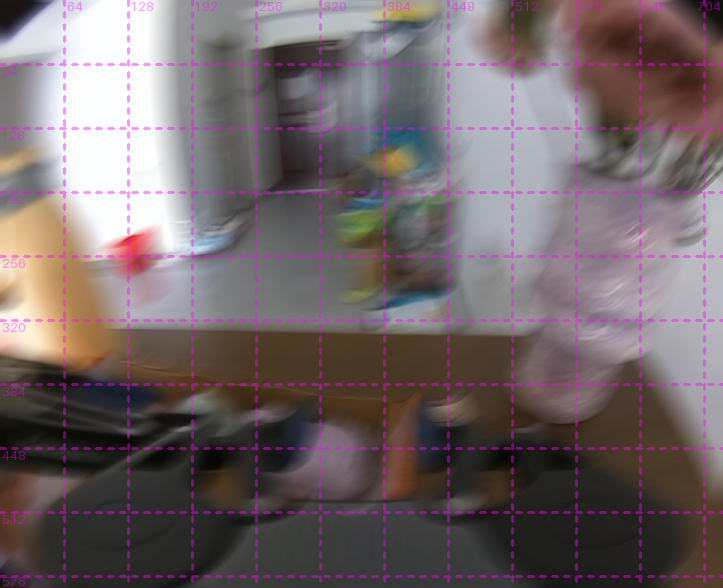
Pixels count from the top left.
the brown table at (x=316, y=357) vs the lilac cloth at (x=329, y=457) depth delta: 15.9 centimetres
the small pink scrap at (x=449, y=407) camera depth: 31.4 centimetres
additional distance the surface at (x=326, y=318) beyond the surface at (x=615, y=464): 158.0 centimetres
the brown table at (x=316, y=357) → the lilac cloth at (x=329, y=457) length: 17.2 centimetres
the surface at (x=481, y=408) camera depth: 31.8 centimetres
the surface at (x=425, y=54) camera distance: 195.4 centimetres
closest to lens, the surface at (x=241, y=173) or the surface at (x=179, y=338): the surface at (x=179, y=338)
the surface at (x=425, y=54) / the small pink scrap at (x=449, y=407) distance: 275.0 centimetres
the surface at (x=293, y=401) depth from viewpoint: 25.9 centimetres
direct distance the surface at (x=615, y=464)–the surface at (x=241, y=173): 409.7 centimetres
